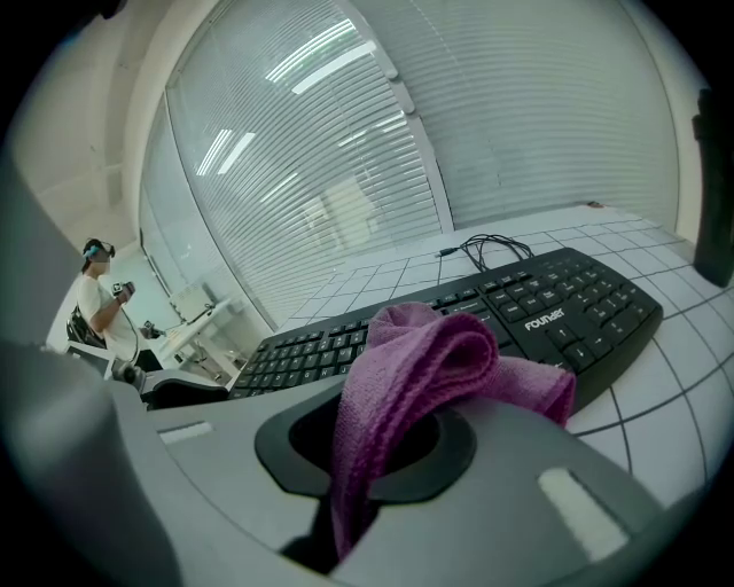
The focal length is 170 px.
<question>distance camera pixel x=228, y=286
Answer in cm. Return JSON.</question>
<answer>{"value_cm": 99.8}</answer>
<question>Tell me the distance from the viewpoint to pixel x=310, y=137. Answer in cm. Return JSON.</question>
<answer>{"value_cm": 42.2}</answer>
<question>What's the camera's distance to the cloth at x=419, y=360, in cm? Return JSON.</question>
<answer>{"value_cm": 6.6}</answer>
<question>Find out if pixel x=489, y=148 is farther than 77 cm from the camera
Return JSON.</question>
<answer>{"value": false}</answer>
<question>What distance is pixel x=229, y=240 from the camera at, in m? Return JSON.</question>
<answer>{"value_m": 0.783}</answer>
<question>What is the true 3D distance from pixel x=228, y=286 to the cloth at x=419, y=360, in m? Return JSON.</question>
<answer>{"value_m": 1.346}</answer>
